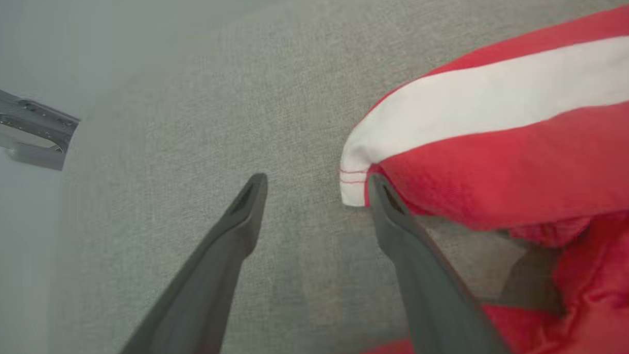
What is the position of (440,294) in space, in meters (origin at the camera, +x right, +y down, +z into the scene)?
(0.031, 0.029, 0.062)

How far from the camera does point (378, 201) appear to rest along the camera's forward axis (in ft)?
0.295

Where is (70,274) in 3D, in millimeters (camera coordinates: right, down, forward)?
(-191, 77, 187)

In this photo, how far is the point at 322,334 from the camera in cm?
12.7

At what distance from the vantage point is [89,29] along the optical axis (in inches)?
16.55

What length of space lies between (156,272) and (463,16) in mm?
259

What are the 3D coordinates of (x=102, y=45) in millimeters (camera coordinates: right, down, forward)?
(-416, -258, 456)

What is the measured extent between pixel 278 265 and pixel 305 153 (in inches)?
2.61

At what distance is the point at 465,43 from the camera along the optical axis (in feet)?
0.489

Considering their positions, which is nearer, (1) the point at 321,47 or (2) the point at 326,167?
(2) the point at 326,167

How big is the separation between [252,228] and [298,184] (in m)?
0.067

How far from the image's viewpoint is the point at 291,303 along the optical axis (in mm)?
134

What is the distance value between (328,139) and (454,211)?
7.9cm

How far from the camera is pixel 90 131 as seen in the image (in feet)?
0.753

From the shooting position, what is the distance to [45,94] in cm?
52.4

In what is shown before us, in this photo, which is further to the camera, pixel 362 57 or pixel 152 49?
pixel 152 49

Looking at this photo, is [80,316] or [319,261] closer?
[319,261]

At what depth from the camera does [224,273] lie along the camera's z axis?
6.9cm

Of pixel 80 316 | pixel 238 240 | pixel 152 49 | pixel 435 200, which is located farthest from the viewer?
pixel 152 49

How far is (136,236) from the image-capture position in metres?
0.173

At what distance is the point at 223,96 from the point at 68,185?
177 mm

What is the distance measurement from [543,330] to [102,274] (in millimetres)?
246

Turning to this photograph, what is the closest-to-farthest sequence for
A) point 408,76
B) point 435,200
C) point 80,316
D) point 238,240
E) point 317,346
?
point 238,240 < point 435,200 < point 317,346 < point 408,76 < point 80,316
